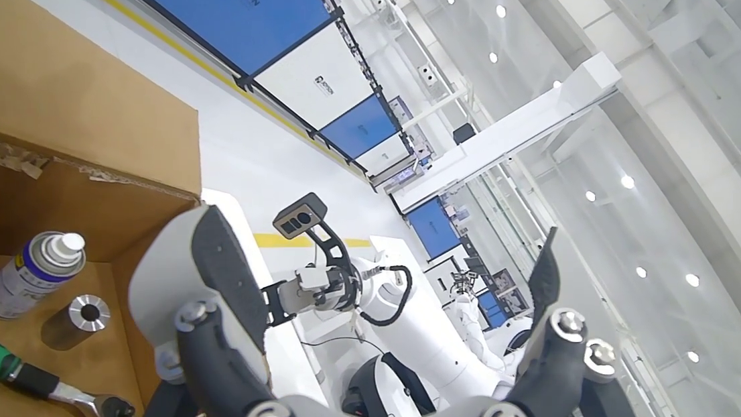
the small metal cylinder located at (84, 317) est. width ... 3.5 cm
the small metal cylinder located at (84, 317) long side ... 6.2 cm
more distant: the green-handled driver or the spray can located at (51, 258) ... the green-handled driver
